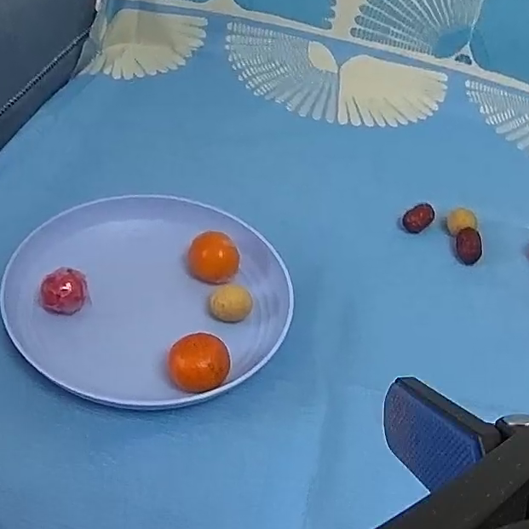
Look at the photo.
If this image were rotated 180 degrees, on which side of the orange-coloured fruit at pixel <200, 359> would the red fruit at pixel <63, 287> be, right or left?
right
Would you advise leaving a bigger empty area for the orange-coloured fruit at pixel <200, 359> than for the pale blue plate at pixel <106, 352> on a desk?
no
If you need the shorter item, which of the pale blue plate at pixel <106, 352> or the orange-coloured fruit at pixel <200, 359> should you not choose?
the pale blue plate
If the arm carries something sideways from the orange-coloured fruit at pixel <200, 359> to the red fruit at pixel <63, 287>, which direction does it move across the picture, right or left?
left
